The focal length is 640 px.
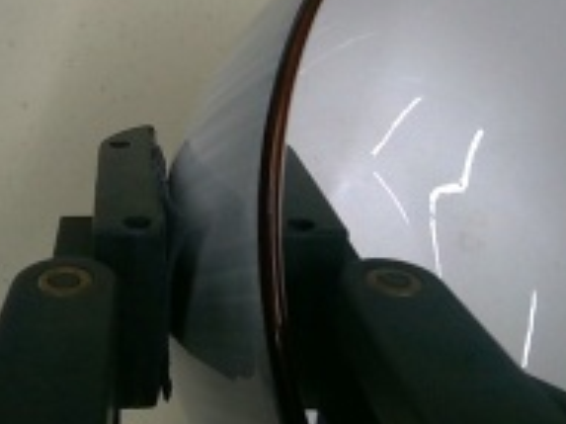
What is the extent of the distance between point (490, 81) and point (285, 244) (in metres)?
0.086

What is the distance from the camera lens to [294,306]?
3.30 inches

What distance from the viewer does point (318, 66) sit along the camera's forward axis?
143 millimetres

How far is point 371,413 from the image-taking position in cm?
6.8

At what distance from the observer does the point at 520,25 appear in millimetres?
142

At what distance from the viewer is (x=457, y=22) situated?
0.140 m

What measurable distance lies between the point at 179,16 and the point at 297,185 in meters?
0.071

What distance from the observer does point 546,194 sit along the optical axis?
6.39 inches

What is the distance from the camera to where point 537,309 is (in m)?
0.172

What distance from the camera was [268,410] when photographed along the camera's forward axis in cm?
7.6

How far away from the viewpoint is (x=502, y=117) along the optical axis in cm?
15.5

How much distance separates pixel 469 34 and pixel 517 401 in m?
0.097

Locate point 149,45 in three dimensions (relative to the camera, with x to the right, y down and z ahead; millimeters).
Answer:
(-31, -39, 147)

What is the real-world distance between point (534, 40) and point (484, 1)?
16 mm

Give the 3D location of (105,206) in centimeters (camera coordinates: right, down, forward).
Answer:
(-2.5, -0.1, 8.7)

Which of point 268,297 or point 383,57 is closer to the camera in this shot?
point 268,297

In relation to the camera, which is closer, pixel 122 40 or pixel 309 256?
pixel 309 256

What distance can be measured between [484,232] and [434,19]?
2.17 inches

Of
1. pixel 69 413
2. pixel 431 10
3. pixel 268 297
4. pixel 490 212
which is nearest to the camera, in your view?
pixel 69 413

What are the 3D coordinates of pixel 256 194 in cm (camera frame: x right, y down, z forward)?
(-0.4, -0.2, 8.0)

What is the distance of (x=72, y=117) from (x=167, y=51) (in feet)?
0.089

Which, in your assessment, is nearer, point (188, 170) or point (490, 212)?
point (188, 170)

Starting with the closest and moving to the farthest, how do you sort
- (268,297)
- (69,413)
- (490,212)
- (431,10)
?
(69,413) → (268,297) → (431,10) → (490,212)
